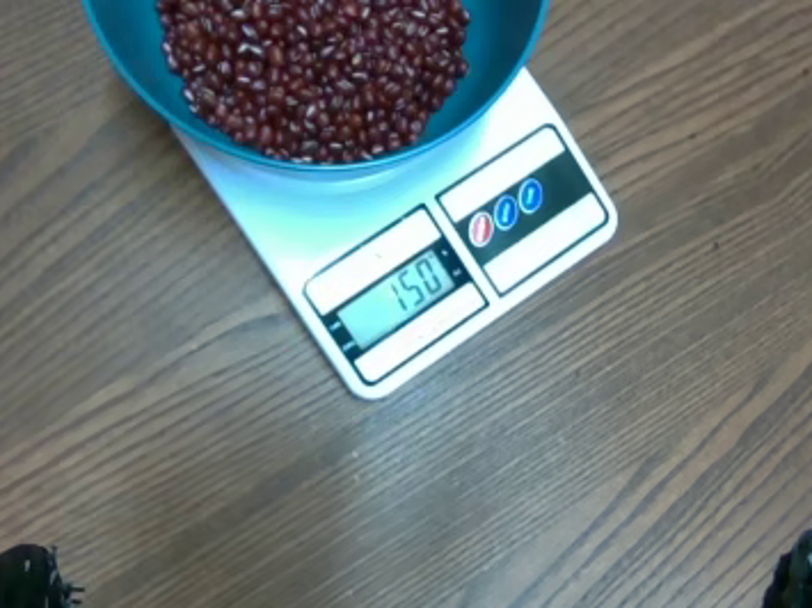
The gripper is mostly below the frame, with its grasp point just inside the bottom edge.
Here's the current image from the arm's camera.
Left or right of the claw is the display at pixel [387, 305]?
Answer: Looks like left.
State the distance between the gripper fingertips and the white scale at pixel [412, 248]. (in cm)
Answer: Estimated at 24.9 cm.
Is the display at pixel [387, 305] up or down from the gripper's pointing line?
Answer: In the gripper's own frame, pointing straight at the display at pixel [387, 305] requires the gripper to move down.
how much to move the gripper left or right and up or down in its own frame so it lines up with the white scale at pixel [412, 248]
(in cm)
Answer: Move the gripper 0.7 cm left and 4.4 cm down.
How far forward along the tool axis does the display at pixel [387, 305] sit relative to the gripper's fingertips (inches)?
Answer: 9.1 in along the approach axis.
